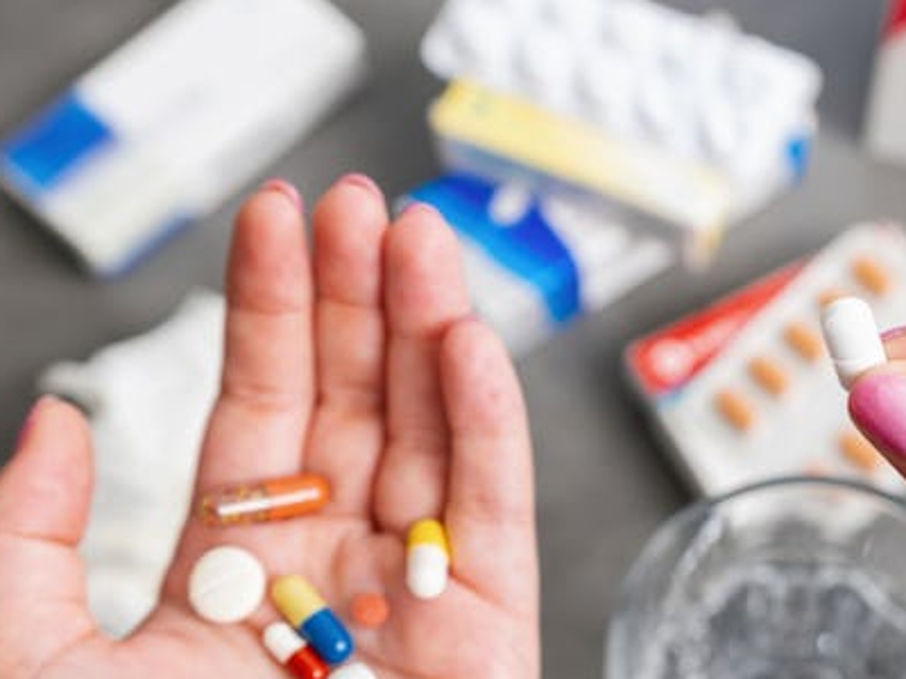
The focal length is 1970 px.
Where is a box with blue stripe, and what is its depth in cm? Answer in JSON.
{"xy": [180, 114], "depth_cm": 54.6}
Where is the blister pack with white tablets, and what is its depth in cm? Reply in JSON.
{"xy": [614, 96], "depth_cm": 51.8}
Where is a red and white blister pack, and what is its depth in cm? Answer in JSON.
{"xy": [778, 367], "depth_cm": 51.7}
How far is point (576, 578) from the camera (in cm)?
51.3
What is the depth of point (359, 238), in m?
0.45
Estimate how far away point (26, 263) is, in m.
0.54
